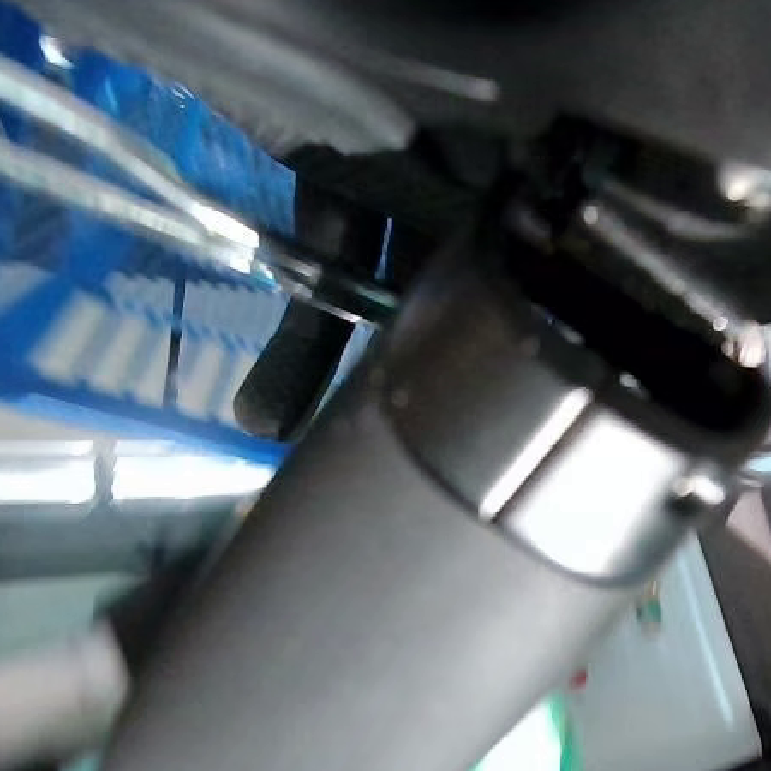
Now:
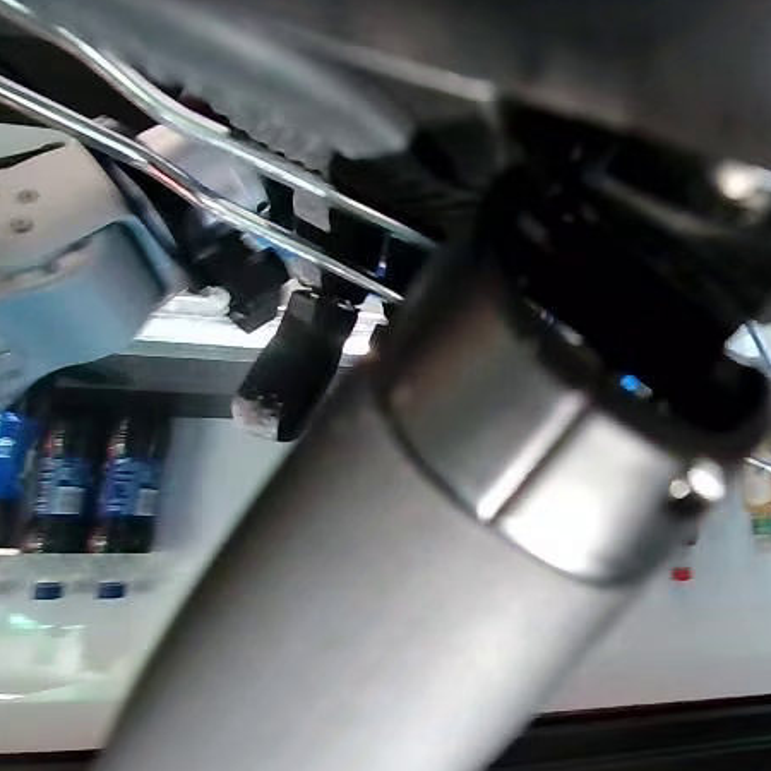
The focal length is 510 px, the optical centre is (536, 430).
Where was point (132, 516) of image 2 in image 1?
out of view
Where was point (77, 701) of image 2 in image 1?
out of view
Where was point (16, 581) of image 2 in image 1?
out of view
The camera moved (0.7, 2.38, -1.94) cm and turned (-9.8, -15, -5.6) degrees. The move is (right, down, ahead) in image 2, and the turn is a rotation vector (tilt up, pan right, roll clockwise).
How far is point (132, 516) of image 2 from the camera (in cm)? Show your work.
Match in image 1: out of view, so can't triangulate
Depth by eye: about 61.4 cm
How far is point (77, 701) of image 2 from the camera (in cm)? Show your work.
Match in image 1: out of view, so can't triangulate
Depth by eye: about 59.8 cm
